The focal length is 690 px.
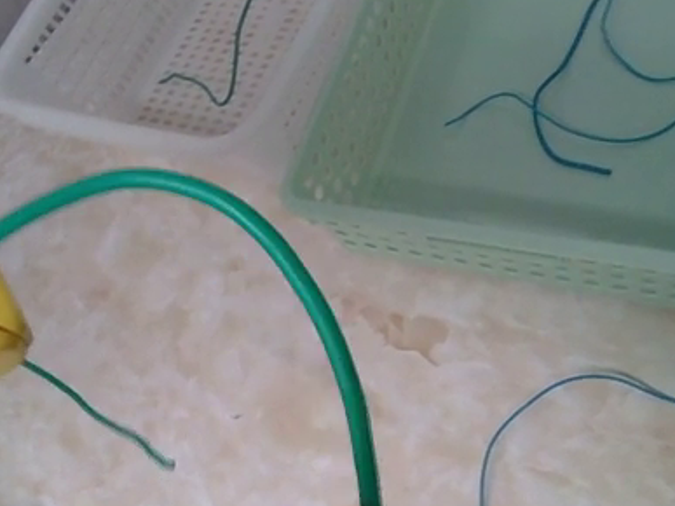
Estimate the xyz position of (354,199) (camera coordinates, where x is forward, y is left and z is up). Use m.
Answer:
(0.460, -0.012, 0.035)

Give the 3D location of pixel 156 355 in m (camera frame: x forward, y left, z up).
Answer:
(0.481, 0.127, -0.072)

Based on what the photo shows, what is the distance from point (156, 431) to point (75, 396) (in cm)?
7.5

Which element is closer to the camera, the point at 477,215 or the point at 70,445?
the point at 477,215

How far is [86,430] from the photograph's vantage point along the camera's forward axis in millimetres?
474

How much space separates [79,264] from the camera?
548mm

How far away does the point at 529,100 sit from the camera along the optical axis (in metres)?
0.459

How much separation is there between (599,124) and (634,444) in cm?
20.0

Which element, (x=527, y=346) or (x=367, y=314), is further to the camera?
(x=367, y=314)

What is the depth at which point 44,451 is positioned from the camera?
479mm

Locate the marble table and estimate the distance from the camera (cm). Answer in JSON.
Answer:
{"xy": [239, 388], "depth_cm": 44.4}

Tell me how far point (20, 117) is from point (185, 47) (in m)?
0.176

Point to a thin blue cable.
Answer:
(623, 379)

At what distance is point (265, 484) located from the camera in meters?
0.408

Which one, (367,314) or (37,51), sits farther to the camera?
(37,51)

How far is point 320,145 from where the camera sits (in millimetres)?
417

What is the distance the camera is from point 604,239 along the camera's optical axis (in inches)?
15.59

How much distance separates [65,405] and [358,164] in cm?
26.9

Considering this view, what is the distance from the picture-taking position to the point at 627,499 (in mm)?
333
